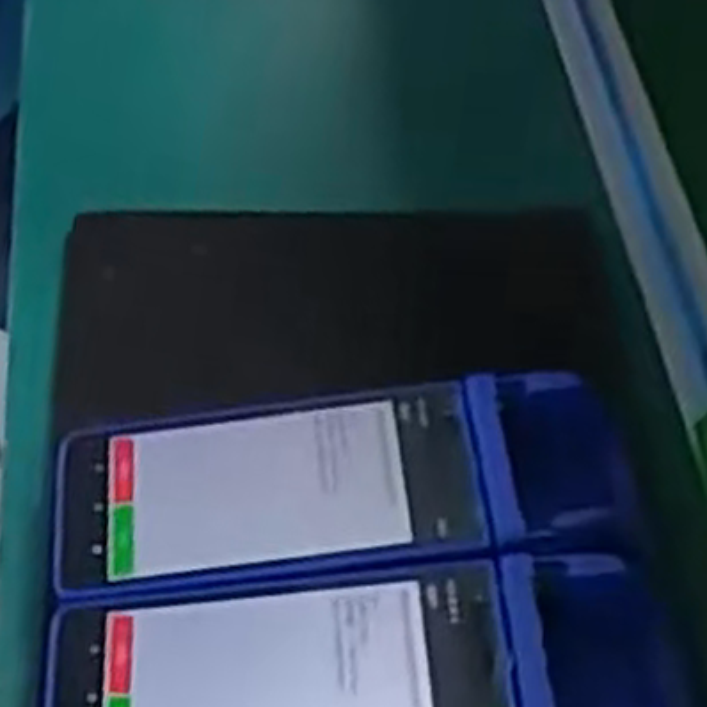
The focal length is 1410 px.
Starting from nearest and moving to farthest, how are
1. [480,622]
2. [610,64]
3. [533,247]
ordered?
[480,622], [533,247], [610,64]

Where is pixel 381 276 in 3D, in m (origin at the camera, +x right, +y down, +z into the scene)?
(0.013, -0.038, 0.701)

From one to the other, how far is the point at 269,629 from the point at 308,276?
23.3 centimetres

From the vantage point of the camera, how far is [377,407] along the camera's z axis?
56.0 centimetres

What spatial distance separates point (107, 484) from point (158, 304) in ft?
0.517

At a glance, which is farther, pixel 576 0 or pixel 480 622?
pixel 576 0

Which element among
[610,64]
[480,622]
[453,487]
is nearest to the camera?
[480,622]

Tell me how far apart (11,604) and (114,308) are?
0.632 ft

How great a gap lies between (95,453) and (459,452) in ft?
0.474

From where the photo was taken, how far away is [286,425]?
0.562m

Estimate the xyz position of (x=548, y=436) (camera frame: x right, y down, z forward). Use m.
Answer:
(0.077, 0.033, 0.559)

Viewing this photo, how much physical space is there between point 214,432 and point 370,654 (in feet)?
0.376

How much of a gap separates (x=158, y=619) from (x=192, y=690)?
0.094 ft

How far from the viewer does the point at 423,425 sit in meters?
0.557

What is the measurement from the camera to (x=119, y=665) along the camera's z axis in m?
0.496

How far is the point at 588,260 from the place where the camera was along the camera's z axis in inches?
27.02

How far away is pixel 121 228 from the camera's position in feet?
2.227

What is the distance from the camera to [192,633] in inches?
20.06

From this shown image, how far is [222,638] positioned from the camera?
0.508 metres

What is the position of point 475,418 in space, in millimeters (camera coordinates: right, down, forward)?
(48, 26, 553)

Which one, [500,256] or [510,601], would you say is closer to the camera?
[510,601]

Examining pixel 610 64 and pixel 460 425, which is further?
pixel 610 64

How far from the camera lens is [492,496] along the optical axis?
55.6 cm
